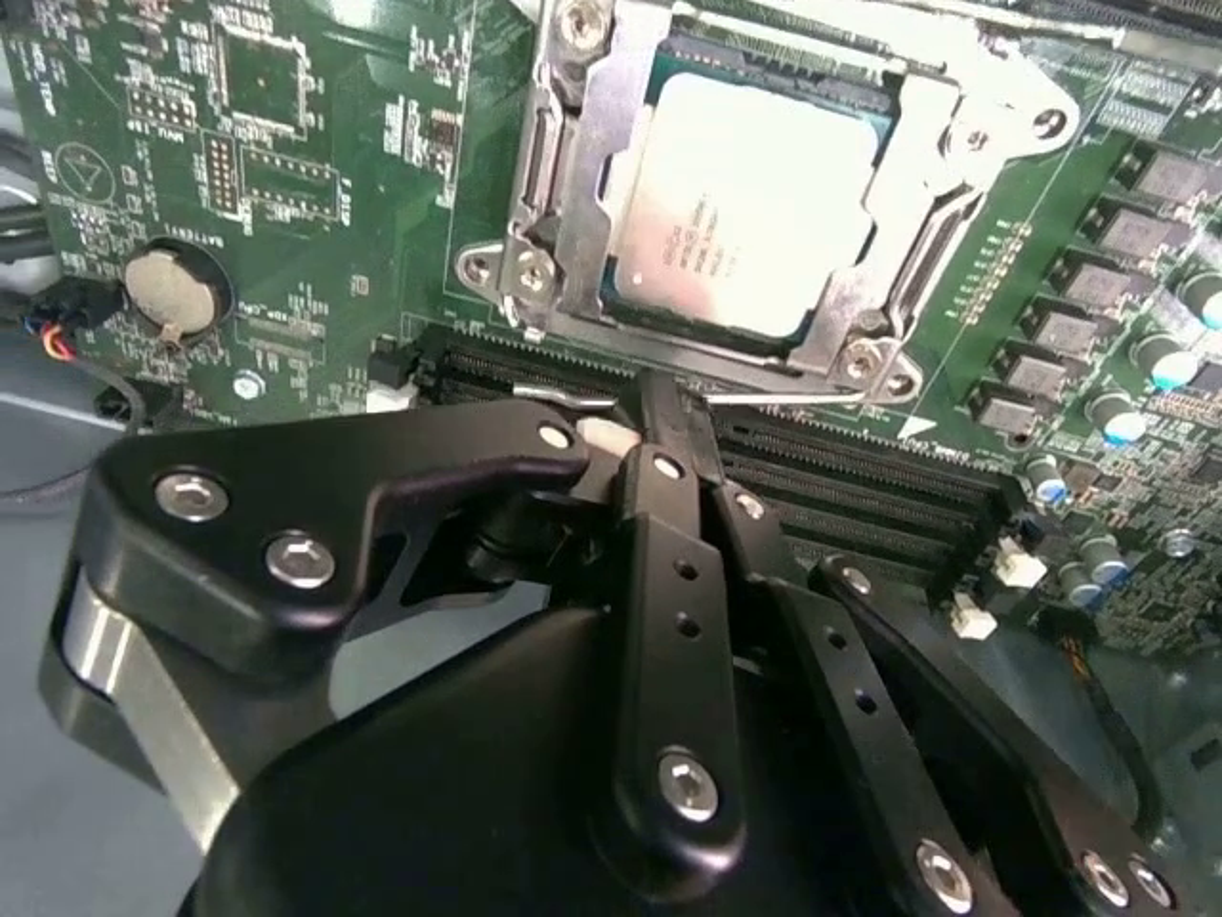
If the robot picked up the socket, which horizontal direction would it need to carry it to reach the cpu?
Right.

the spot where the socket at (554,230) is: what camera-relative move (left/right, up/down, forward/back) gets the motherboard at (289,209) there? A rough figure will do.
Right 6 centimeters, down 1 centimeter and back 1 centimeter.

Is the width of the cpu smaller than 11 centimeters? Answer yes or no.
Yes.

